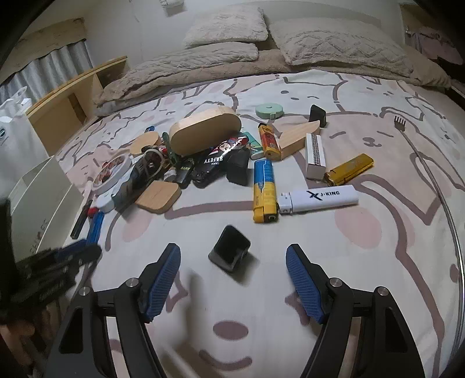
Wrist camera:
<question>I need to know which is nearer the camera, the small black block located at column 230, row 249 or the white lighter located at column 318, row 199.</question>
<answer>small black block</answer>
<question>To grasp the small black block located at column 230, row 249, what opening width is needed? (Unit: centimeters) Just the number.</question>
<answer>2.2</answer>
